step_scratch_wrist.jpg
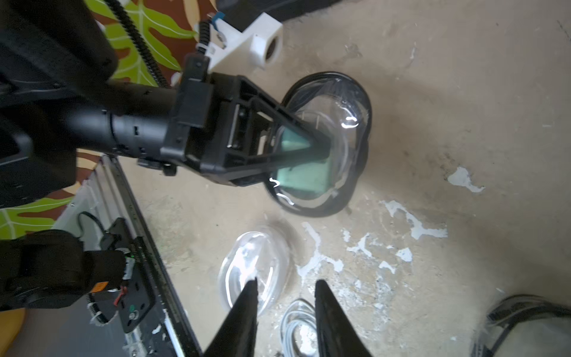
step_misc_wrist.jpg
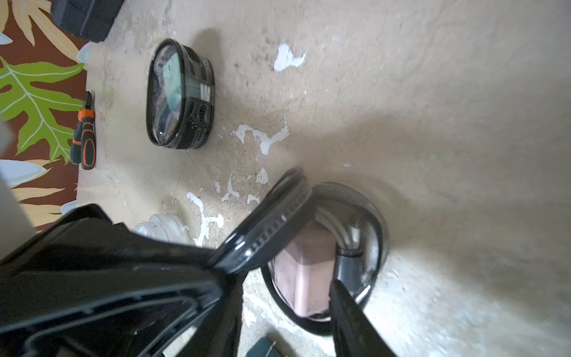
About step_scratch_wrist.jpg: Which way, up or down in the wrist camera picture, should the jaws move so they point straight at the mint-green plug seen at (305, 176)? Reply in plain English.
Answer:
Up, as the camera sees it.
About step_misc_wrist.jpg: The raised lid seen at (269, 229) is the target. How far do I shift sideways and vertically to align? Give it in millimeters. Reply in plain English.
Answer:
That's 6 mm left and 36 mm up.
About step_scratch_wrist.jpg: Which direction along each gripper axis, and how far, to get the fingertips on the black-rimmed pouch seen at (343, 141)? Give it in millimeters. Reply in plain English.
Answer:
45 mm right, 42 mm up and 88 mm forward from the fingertips.
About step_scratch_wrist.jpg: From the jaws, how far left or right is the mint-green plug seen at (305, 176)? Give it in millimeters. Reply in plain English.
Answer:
It's 16 mm right.
